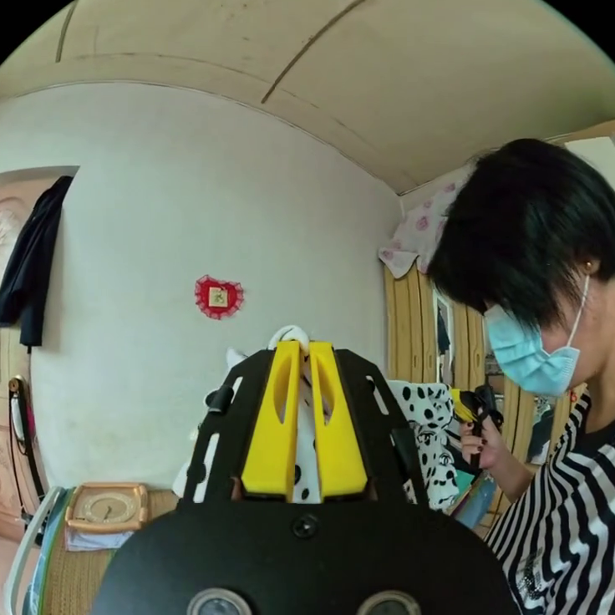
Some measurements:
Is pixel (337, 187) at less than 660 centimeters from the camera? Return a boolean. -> true
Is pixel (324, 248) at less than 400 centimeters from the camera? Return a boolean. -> true
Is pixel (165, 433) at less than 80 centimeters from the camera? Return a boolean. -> false
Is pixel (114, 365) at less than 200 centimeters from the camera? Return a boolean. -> true
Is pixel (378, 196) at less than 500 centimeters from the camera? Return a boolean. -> true
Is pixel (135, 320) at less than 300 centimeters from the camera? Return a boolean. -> true
